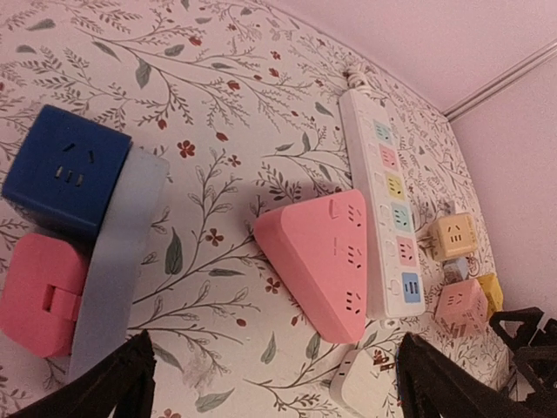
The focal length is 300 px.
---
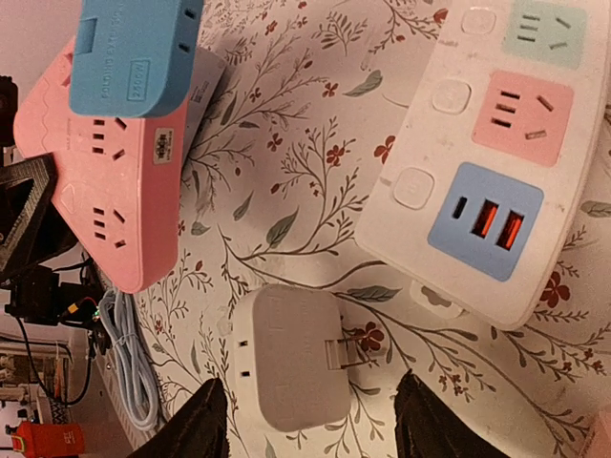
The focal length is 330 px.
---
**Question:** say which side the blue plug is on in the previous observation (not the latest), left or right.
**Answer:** left

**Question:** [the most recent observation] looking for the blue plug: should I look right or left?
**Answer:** left

